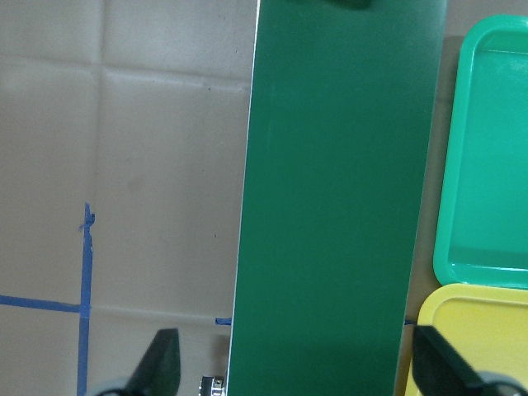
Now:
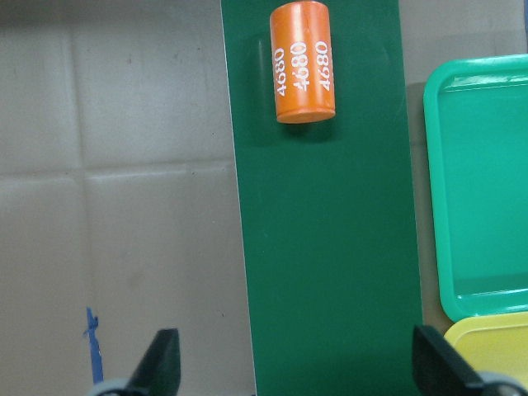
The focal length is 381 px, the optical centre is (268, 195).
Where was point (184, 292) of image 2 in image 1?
[181, 206]
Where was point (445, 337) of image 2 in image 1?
[429, 297]
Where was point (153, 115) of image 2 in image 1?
[179, 22]
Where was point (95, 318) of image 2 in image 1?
[92, 214]
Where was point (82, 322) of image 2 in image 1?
[79, 217]
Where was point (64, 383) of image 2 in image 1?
[54, 270]
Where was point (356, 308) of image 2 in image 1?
[346, 247]
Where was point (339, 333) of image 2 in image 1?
[324, 268]
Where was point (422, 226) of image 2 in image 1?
[431, 186]
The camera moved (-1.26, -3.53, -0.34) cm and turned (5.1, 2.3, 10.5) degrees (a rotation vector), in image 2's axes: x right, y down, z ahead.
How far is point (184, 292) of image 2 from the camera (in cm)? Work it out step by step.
In image 1: (181, 206)
Lens distortion: small
Corrected for the turn = (181, 206) rotated by (-5.1, -2.3, -10.5) degrees = (171, 258)
Shift in y = 258 - 292 = -34 px
Pixels from centre = 258 - 195 = 63 px
Depth = (focal length × move down - pixels from centre × move ahead) / shift = (381 × (-3.53) - 63 × (-0.34)) / (-34) = (-1344.93 - (-21.42)) / (-34) = -1323.51 / (-34) = 38.9 cm
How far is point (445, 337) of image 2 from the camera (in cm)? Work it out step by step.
In image 1: (429, 297)
Lens distortion: small
Corrected for the turn = (429, 297) rotated by (-5.1, -2.3, -10.5) degrees = (434, 302)
Shift in y = 302 - 337 = -35 px
Pixels from centre = 302 - 195 = 107 px
Depth = (focal length × move down - pixels from centre × move ahead) / shift = (381 × (-3.53) - 107 × (-0.34)) / (-35) = (-1344.93 - (-36.38)) / (-35) = -1308.55 / (-35) = 37.4 cm
